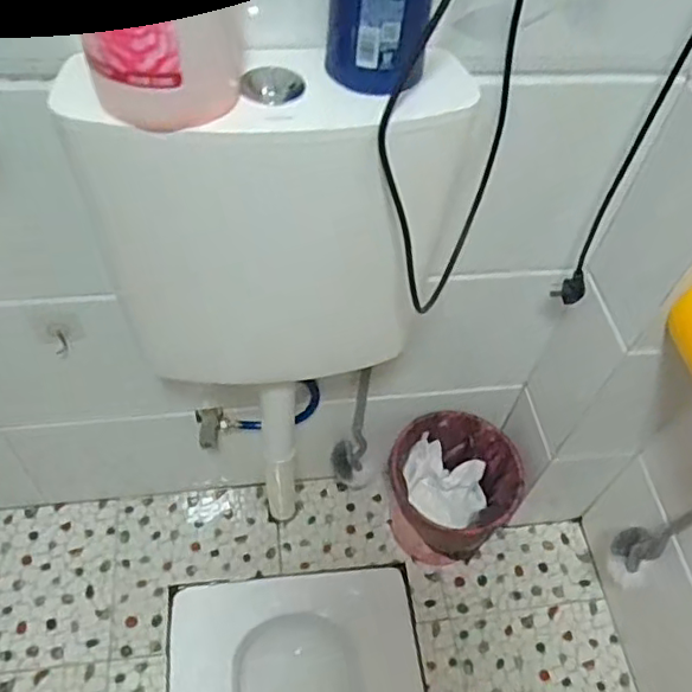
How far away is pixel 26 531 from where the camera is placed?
1263 millimetres

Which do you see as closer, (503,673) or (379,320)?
(379,320)

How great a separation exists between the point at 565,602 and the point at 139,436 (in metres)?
0.850

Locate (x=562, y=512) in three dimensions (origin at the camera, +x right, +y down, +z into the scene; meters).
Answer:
(0.413, 0.318, 1.314)

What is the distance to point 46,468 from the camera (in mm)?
1223

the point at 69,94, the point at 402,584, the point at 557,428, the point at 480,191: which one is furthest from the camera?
the point at 402,584

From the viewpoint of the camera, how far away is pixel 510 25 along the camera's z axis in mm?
646

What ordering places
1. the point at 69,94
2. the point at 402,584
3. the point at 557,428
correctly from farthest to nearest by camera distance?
the point at 402,584
the point at 557,428
the point at 69,94

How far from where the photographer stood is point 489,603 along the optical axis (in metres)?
1.255

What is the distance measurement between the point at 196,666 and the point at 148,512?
291 millimetres

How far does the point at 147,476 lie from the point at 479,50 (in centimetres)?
99.3

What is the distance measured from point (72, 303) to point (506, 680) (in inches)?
37.04

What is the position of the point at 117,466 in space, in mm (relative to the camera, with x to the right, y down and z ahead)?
(-431, 227, 1301)

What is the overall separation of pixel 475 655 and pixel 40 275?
94.3 centimetres

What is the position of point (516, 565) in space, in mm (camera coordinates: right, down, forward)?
(320, 414, 1296)

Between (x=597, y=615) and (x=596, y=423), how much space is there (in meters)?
0.369

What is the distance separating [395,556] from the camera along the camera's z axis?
1.307 m

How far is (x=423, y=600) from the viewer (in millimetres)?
1250

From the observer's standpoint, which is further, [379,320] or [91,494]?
[91,494]

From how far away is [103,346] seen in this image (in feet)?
3.063

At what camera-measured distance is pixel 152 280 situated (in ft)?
2.404

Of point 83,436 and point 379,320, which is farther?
point 83,436

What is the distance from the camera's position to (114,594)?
1.216m
